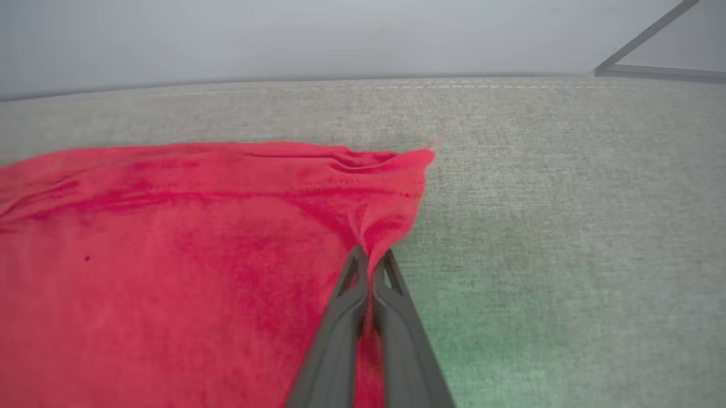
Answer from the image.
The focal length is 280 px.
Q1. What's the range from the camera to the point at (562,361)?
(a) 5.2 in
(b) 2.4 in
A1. (a) 5.2 in

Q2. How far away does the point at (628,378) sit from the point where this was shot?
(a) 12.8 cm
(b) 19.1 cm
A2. (a) 12.8 cm

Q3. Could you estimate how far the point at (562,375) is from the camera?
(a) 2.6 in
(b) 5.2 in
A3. (b) 5.2 in

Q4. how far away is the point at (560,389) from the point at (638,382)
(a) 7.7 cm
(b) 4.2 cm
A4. (b) 4.2 cm

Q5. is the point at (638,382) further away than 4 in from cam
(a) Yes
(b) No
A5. (a) Yes

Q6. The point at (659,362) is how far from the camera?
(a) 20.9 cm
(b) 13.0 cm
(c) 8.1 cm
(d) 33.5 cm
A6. (b) 13.0 cm

